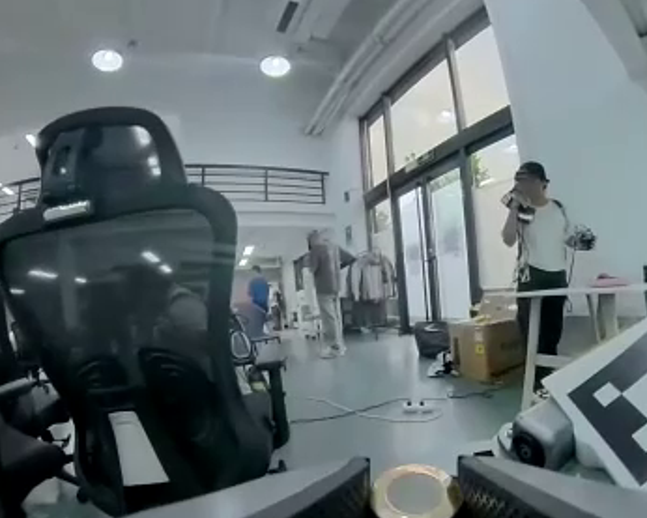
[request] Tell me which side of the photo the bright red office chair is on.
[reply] The left, but it's black.
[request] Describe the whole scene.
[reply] This is a bright indoor space with white walls, tall windows and a railed upper level. A large mesh office chair fills the left side, while a person in a cap and white top stands by a table on the right, near a cardboard box. Clothes hang on a rack in the background, and cables run across the floor.
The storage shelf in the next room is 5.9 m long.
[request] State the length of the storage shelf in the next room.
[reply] The storage shelf in the next room is 5.9 m long.
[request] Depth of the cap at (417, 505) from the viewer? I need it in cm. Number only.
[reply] 7
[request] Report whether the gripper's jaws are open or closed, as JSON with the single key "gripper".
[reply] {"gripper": "open"}
